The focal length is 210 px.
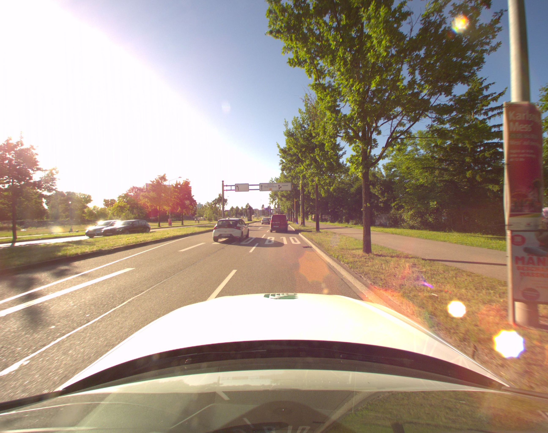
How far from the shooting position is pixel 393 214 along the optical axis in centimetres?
2489

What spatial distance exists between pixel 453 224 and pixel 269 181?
1091 inches

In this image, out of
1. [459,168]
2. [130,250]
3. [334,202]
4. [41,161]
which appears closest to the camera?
[130,250]

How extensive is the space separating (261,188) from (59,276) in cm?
2761

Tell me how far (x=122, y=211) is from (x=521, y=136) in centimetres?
3620

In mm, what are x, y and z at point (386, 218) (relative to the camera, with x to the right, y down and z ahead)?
(14032, 472, 26544)

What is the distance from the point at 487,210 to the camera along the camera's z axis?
50.2 feet

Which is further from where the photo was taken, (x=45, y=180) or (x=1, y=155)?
(x=45, y=180)

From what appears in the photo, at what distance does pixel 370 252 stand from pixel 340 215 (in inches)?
1337

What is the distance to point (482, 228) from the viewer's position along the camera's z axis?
51.5ft

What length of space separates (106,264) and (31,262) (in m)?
2.07

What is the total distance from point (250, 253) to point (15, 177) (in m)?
23.1

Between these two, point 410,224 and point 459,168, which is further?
point 410,224

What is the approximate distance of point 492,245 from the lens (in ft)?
25.4

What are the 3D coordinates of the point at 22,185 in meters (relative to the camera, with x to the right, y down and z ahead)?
(-21.83, -2.54, 17.53)

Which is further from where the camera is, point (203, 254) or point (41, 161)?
point (41, 161)

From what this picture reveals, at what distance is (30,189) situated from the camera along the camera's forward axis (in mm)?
18630

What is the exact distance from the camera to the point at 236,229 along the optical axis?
11698mm

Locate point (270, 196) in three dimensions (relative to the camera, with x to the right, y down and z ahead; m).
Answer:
(-1.89, -4.90, 55.55)

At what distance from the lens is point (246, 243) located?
37.4 ft

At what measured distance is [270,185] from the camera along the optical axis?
32052mm

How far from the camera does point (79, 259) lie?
723 centimetres

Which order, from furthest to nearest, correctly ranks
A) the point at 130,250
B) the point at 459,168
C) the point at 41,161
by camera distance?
the point at 41,161
the point at 459,168
the point at 130,250
